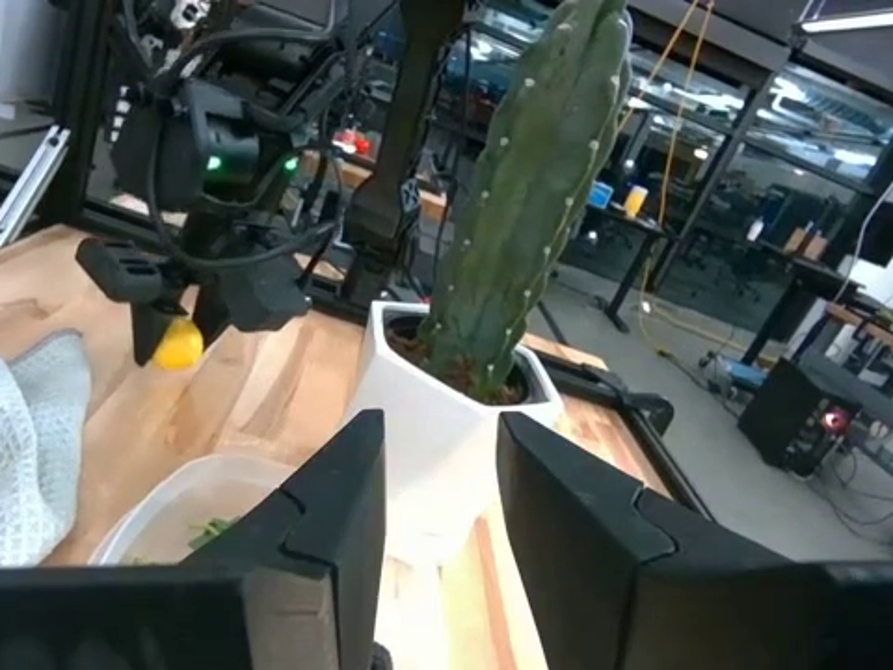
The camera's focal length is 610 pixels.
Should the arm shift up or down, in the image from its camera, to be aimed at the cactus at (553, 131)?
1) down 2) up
2
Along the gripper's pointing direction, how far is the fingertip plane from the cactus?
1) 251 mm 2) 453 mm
1
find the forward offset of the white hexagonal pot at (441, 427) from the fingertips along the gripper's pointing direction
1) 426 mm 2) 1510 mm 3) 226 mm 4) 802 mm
3
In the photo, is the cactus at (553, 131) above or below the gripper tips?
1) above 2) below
1
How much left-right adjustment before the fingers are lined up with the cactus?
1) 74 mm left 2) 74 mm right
2
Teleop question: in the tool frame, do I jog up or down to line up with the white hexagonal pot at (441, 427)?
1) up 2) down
2
